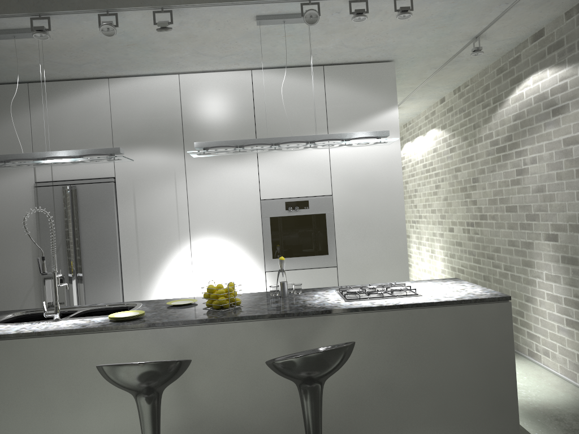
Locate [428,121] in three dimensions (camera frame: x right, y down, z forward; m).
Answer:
(2.05, -1.42, 7.42)

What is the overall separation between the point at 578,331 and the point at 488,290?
4.53 feet

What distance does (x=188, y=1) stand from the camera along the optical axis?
334cm

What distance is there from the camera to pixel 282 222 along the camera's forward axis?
4858 mm

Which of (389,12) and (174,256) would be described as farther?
(174,256)

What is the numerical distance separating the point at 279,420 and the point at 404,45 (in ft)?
10.9

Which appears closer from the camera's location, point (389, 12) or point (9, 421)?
point (9, 421)

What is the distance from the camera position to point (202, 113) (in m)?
4.84

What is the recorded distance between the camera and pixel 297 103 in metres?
4.86

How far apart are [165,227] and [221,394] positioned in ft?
7.35

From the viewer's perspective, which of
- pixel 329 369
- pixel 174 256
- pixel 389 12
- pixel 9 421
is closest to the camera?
pixel 329 369

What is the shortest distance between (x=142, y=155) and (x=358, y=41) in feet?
7.44

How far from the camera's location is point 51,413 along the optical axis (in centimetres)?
292

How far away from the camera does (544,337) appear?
456 centimetres

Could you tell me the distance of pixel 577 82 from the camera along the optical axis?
3.83m

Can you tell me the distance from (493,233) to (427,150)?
2389 millimetres

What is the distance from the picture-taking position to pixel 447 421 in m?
3.00

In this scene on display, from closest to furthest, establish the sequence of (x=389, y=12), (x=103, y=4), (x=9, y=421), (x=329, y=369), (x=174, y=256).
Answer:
1. (x=329, y=369)
2. (x=9, y=421)
3. (x=103, y=4)
4. (x=389, y=12)
5. (x=174, y=256)

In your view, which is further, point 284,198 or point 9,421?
point 284,198

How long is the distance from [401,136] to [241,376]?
270 inches

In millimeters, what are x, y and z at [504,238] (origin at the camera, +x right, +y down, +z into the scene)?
(2240, 221, 5235)

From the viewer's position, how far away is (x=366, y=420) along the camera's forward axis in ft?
9.78

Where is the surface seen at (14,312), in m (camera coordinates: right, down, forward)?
(-2.02, 0.70, 3.69)
